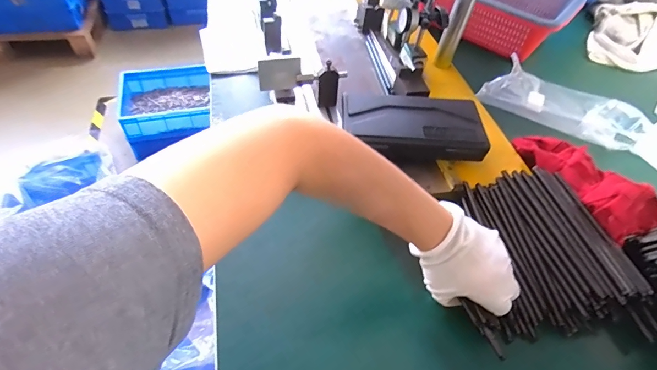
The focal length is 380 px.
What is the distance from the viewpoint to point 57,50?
148.5 centimetres

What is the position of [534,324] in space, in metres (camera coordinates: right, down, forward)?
(0.217, 0.147, 0.406)

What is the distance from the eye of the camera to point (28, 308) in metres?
0.127

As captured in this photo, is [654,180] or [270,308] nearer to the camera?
[270,308]

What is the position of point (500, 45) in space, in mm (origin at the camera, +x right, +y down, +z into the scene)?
(323, -261, 723)

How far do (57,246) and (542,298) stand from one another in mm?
445

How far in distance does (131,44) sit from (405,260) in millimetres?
1765

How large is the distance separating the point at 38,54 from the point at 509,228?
1747mm

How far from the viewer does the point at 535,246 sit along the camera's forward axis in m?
0.444

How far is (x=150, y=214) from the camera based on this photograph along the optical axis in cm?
17.1

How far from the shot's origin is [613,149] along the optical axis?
0.601 meters

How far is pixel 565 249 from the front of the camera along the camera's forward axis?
42.4cm

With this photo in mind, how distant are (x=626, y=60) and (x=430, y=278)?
687 mm

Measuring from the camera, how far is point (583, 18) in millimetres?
873

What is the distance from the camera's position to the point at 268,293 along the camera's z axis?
470 millimetres

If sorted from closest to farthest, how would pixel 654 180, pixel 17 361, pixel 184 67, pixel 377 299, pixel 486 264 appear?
1. pixel 17 361
2. pixel 486 264
3. pixel 377 299
4. pixel 654 180
5. pixel 184 67

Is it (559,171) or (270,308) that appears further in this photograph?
(559,171)

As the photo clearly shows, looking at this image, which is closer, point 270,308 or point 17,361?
point 17,361

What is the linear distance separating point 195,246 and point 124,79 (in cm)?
139.9

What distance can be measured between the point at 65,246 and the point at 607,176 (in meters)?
0.567

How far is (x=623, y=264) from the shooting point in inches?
16.74

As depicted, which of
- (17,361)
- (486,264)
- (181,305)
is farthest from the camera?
(486,264)

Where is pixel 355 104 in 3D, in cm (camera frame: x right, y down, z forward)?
(3.8, -11.4, 54.9)
